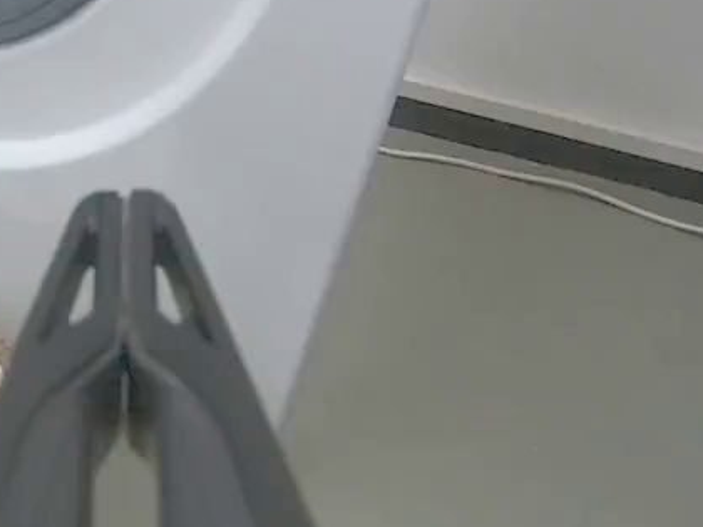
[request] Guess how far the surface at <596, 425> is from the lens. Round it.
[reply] 32 in
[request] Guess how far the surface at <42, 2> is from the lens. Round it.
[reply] 17 in
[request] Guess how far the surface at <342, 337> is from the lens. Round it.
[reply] 32 in
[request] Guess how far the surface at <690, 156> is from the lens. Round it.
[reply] 41 in
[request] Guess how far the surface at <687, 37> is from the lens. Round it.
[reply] 37 in
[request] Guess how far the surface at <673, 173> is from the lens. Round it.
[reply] 41 in
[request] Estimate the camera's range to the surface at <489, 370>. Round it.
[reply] 33 in
